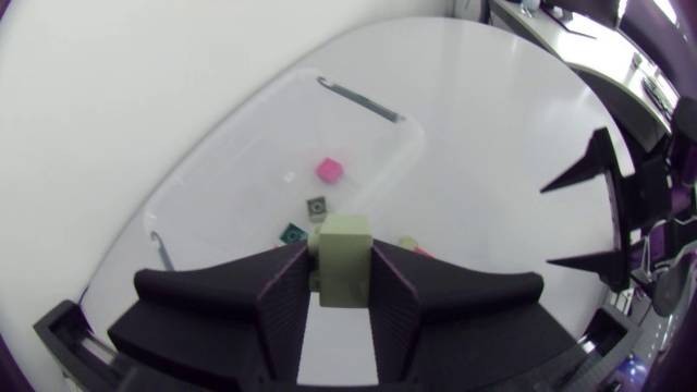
is the container at x=375, y=106 further away than 0.11 metres from cam -> Yes
Give the depth of point x=339, y=26 relative to the camera. I need it in metres. -> 0.649
Work out how far point x=548, y=145 is from point x=248, y=25. I need it in metres. -> 0.692
What is the distance between the camera and point x=266, y=11? I need it in metres. -> 0.462
The container at x=375, y=106 and the pale green brick at x=343, y=261: distance? I need it in metres. -> 0.206
